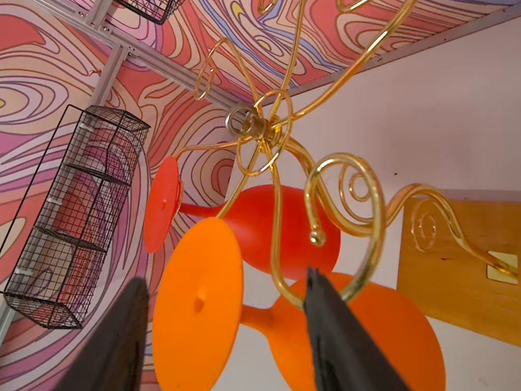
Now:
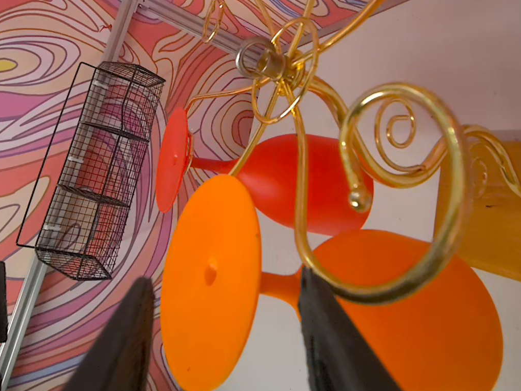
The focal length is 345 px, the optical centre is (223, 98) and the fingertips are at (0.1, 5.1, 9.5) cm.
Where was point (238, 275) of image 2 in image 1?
[224, 305]
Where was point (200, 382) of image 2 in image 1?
out of view
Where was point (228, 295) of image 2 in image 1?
[213, 322]
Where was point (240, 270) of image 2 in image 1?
[225, 300]
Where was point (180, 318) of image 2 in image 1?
[170, 342]
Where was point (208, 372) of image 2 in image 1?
[194, 387]
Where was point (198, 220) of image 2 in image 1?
[190, 255]
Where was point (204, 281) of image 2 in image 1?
[193, 310]
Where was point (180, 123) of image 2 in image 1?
[172, 170]
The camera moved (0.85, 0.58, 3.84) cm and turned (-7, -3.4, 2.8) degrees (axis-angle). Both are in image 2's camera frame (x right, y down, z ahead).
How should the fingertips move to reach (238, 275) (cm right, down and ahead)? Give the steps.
In image 1: (224, 305)
Lens distortion: small, but non-square pixels can throw off triangulation
Estimated depth ≈ 13.1 cm
Right of the camera ≈ 0.6 cm
Down from the camera ≈ 6.3 cm
Offset = (right, down, depth) - fingertips = (0.6, 6.3, 13.1) - (0.1, 5.1, 9.5) = (0.5, 1.2, 3.6) cm
Would closing now pinch that exact spot? no
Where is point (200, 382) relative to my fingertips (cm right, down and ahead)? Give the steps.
In image 1: out of view, so can't triangulate
Estimated depth ≈ 12.3 cm
Right of the camera ≈ -0.8 cm
Down from the camera ≈ 9.5 cm
Offset = (right, down, depth) - fingertips = (-0.8, 9.5, 12.3) - (0.1, 5.1, 9.5) = (-0.9, 4.4, 2.8) cm
Would closing now pinch that exact spot? no
